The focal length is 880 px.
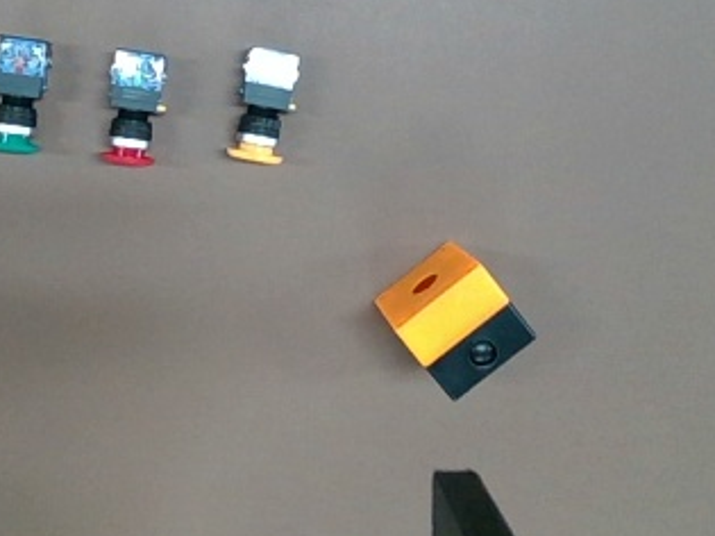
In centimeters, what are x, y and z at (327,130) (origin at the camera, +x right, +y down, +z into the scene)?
(-2.2, -9.8, 62.5)

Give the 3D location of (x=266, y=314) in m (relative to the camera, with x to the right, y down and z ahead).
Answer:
(-0.068, 0.033, 0.652)

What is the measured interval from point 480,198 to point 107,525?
37.3 cm

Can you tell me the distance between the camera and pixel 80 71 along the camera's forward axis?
58.3 centimetres

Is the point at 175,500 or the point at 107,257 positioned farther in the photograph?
the point at 175,500

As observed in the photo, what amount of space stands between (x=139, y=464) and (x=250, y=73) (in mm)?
305

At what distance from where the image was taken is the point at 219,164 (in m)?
0.617

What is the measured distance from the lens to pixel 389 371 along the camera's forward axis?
680 mm

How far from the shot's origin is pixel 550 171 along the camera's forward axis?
662 mm

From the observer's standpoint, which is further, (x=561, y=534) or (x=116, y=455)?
(x=561, y=534)

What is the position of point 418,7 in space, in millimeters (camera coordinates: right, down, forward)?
(43, -183, 614)

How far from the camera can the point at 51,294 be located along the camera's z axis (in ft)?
2.030

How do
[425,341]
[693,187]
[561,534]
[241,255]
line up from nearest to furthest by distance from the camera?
[425,341] → [241,255] → [693,187] → [561,534]

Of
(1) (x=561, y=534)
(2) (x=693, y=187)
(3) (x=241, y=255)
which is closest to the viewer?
(3) (x=241, y=255)

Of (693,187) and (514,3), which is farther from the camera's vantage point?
(693,187)

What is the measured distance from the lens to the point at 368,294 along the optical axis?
66.2 centimetres

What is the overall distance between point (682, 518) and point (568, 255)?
0.237 meters

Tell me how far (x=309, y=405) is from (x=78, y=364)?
0.175 metres

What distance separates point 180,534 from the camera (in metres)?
0.685

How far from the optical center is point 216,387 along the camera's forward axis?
0.659m

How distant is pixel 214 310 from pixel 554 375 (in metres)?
0.263

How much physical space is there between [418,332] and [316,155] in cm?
14.4

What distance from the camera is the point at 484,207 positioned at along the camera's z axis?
2.167 ft
